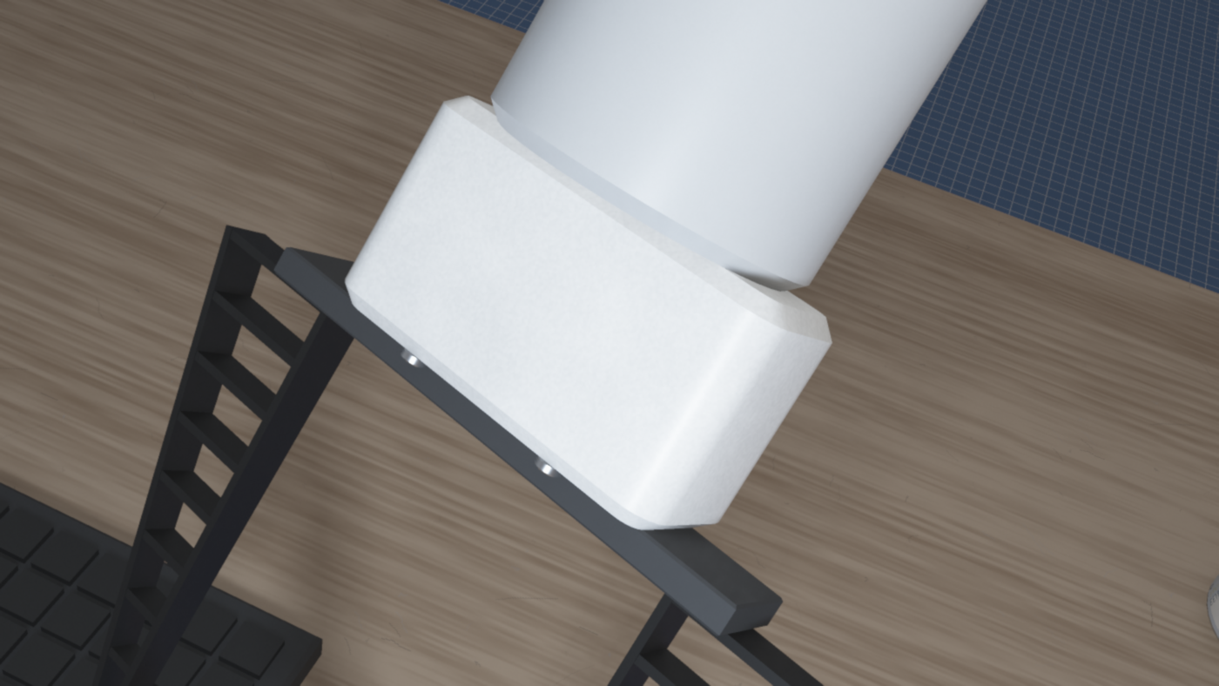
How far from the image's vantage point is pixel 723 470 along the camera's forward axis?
0.770ft

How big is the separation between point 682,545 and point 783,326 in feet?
0.136

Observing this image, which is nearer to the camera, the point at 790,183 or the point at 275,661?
the point at 790,183

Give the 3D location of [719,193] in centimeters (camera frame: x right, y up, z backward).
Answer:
(1.7, 2.3, -21.6)

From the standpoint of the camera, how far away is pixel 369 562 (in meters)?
0.541

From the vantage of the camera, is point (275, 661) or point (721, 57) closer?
point (721, 57)

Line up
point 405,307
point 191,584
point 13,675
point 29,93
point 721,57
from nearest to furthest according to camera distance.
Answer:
1. point 721,57
2. point 405,307
3. point 191,584
4. point 13,675
5. point 29,93

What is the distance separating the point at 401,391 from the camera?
60.4 cm

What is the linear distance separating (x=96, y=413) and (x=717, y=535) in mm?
254

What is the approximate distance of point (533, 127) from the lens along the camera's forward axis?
0.731 ft

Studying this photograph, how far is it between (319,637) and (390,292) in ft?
0.923

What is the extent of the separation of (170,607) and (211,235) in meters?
0.389

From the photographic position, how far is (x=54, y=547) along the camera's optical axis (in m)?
0.502

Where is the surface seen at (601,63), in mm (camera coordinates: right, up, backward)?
(-1, 43, -217)

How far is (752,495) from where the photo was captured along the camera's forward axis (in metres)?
0.598

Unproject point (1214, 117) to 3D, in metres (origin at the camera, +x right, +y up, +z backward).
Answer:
(1.084, 0.405, -2.547)

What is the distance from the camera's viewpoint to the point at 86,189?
65.5 cm

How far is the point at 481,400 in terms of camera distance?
24.1cm

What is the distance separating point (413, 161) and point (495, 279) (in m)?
0.029

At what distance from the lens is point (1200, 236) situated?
2283mm

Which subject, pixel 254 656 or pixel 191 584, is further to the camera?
pixel 254 656

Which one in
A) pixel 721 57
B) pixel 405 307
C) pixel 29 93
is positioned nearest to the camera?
pixel 721 57

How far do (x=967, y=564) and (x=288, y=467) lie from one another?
282 mm
